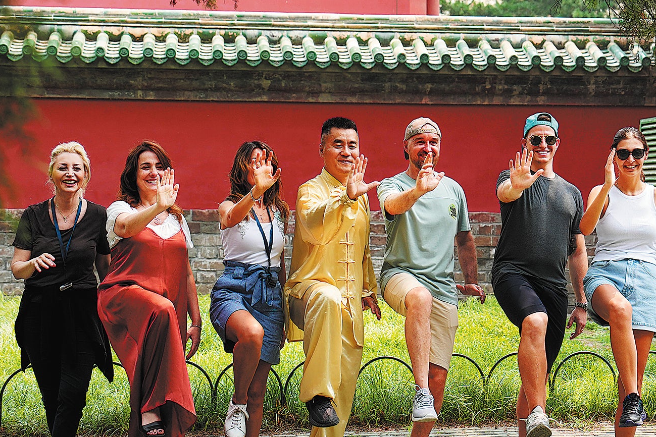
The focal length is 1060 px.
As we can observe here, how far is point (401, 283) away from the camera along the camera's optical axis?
19.3 feet

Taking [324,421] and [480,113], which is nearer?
[324,421]

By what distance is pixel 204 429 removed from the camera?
25.2ft

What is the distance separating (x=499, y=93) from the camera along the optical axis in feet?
40.1

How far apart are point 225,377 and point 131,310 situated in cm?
276

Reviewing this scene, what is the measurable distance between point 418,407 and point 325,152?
1.49m

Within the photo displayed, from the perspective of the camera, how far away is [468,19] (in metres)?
12.7

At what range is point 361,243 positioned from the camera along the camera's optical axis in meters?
6.02

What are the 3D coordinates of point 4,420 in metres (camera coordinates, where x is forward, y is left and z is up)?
(7.54, 2.20, -1.37)

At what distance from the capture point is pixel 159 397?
556 centimetres

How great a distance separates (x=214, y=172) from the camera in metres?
12.3

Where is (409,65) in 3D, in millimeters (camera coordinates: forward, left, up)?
(11813, -911, 1718)

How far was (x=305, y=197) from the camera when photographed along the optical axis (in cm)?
586

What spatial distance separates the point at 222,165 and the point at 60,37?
7.52ft

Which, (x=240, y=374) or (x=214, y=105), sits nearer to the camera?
(x=240, y=374)

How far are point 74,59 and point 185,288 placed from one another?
6.40m

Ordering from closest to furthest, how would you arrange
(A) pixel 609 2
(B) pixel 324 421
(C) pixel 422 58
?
1. (B) pixel 324 421
2. (A) pixel 609 2
3. (C) pixel 422 58

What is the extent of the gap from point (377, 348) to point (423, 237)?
342 cm

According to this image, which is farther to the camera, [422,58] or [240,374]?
[422,58]

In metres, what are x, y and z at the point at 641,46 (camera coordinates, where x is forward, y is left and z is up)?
(6.27, -1.90, 1.04)

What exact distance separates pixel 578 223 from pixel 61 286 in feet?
9.59

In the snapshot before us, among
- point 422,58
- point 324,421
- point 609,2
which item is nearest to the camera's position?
point 324,421

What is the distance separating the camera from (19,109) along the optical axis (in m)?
4.69
